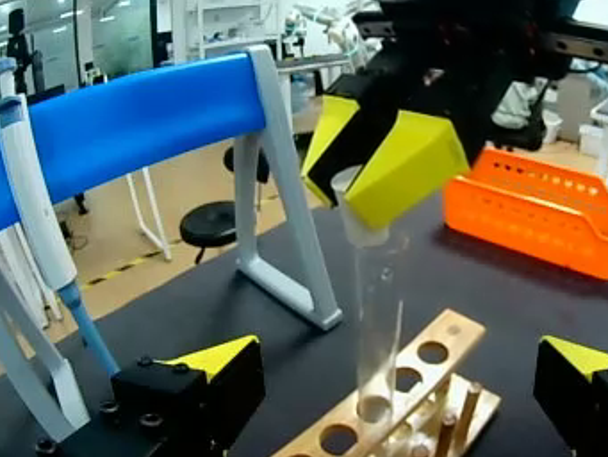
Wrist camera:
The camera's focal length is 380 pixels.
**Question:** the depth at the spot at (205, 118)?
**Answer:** Its depth is about 284 mm.

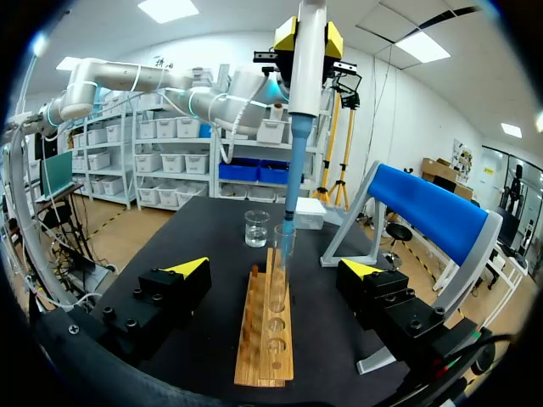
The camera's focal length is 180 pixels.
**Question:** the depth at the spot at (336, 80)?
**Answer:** Its depth is about 1352 mm.

